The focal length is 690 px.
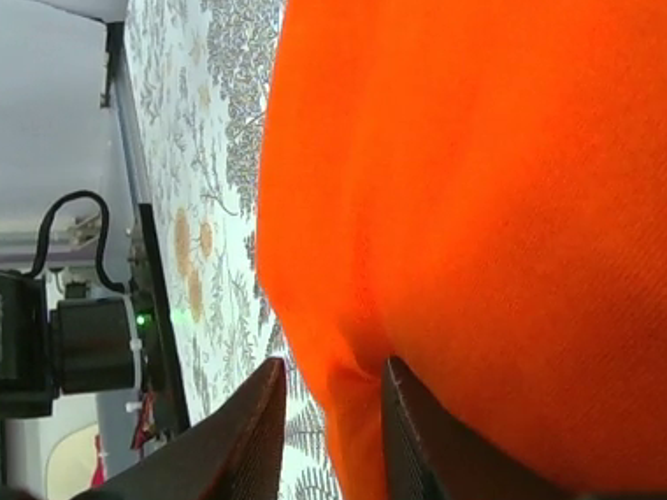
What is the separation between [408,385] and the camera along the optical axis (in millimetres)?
121

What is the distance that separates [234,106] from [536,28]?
20.6 cm

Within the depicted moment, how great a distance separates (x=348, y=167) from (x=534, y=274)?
0.179 ft

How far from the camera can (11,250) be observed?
0.714m

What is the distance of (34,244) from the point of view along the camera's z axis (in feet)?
2.392

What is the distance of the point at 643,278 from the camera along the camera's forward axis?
3.31 inches

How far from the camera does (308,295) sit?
0.525ft

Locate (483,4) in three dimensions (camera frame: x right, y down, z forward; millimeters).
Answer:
(23, -37, 106)

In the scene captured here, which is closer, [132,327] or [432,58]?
[432,58]

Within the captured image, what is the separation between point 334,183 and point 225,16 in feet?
0.591

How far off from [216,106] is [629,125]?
0.824ft

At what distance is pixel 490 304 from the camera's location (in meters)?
0.107

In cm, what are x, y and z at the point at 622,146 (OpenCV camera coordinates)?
(3.6, -1.3, 8.5)

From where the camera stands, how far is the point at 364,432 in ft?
0.489

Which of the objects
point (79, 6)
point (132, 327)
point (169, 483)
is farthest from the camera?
point (79, 6)

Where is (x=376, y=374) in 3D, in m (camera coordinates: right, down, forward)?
(0.009, 0.027, 0.148)

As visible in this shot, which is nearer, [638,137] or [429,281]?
[638,137]

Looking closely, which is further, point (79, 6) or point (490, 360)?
point (79, 6)

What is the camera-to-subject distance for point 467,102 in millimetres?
111

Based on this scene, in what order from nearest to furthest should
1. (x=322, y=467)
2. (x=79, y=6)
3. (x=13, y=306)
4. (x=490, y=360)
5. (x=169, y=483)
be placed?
(x=169, y=483)
(x=490, y=360)
(x=322, y=467)
(x=13, y=306)
(x=79, y=6)

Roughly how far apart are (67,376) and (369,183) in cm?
34.5

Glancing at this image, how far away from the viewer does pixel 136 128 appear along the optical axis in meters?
0.528
